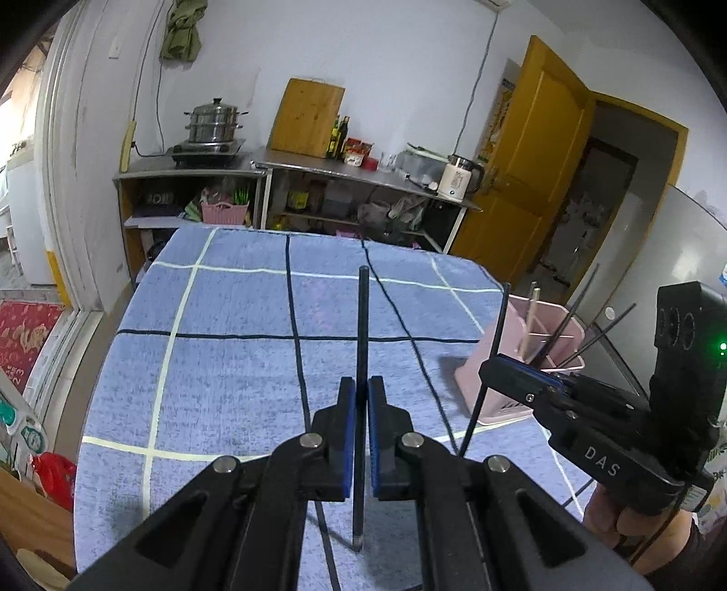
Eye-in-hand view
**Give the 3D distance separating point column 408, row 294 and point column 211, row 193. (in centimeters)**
105.2 cm

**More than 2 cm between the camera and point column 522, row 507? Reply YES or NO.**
YES

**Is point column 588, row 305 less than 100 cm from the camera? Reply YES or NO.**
NO

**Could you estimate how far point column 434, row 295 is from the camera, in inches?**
20.8 in

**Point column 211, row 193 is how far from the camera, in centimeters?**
104.3 cm

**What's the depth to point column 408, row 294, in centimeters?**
50.1 cm

